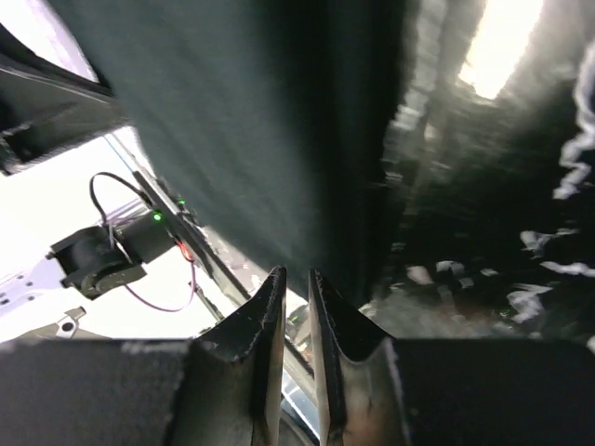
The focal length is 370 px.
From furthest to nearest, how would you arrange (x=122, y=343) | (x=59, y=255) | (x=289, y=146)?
1. (x=59, y=255)
2. (x=289, y=146)
3. (x=122, y=343)

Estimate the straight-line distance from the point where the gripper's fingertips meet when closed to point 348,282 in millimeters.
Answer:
25

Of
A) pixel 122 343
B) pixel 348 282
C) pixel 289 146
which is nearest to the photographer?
pixel 122 343

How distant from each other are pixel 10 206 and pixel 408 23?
831mm

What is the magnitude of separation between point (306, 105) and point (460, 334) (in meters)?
0.077

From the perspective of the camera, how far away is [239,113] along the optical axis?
0.110 metres

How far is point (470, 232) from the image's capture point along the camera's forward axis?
7.7 centimetres

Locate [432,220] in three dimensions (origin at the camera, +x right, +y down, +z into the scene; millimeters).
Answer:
(30, -1, 84)

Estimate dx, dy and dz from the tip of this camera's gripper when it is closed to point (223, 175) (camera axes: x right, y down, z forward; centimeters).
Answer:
(-3.1, -4.1, 0.3)

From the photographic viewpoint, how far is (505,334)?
0.088 meters

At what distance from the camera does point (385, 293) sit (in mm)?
125

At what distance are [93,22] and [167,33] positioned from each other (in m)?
0.069

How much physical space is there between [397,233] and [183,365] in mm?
72

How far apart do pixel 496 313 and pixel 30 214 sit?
0.848 metres

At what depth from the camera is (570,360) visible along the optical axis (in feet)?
0.107

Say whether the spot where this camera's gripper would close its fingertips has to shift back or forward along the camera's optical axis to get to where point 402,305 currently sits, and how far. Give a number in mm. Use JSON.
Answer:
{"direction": "back", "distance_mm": 27}

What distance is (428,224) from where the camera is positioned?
8.6 centimetres

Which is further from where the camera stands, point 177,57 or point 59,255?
point 59,255

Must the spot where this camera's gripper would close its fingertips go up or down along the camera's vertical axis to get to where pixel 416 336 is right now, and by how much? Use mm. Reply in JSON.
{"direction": "down", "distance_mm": 19}

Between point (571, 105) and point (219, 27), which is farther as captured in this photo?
point (219, 27)

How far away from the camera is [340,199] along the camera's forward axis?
103mm

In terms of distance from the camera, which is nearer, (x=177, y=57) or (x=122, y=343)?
(x=122, y=343)

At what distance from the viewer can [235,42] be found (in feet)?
0.291

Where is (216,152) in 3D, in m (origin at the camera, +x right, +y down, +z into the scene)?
(-0.034, -0.029, 0.144)

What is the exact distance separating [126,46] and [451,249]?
0.145 metres

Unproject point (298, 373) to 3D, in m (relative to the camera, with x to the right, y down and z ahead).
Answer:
(-0.003, 0.168, 0.414)

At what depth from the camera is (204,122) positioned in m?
0.135
